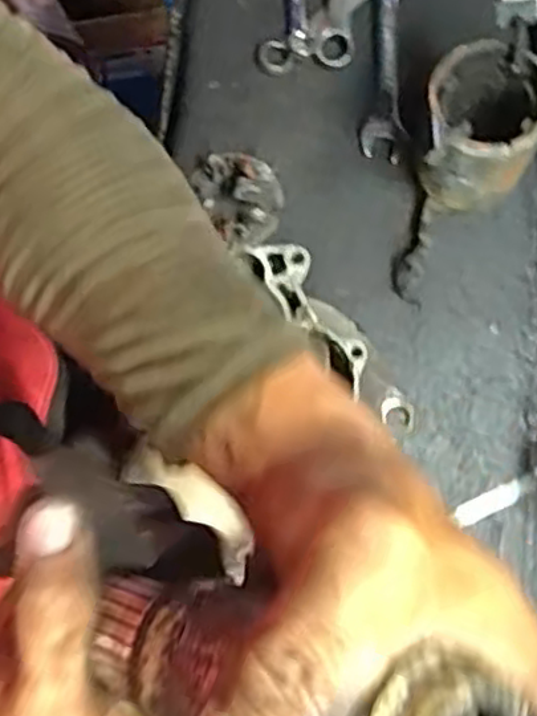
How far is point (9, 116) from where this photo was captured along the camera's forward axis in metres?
0.304

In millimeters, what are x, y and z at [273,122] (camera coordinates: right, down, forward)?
(4, -181, 646)

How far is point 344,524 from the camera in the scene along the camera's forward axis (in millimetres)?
187

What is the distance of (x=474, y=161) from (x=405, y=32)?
0.209 metres

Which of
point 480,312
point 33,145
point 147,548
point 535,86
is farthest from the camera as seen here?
point 480,312

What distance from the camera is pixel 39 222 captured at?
0.968 feet

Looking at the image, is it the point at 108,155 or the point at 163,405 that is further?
the point at 108,155

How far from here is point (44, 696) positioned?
0.234m

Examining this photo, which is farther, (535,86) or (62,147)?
(535,86)

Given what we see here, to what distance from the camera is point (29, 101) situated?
0.307 m

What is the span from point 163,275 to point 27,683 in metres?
0.135

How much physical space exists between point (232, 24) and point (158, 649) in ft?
1.835

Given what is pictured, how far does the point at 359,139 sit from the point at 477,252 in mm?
124

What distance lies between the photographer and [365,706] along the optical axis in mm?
171

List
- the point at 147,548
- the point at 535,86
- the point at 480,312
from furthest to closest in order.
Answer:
1. the point at 480,312
2. the point at 535,86
3. the point at 147,548

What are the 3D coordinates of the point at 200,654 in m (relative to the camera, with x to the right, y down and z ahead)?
(-0.017, 0.073, 0.206)

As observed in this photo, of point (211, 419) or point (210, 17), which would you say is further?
point (210, 17)

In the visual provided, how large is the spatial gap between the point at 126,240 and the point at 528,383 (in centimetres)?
40.8

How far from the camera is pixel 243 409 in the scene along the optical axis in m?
0.267

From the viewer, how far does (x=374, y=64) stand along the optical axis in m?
0.660

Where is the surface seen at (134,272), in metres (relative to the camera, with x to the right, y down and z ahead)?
(-0.046, -0.030, 0.288)

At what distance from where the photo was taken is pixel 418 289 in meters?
0.625

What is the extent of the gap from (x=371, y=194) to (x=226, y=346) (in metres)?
0.396
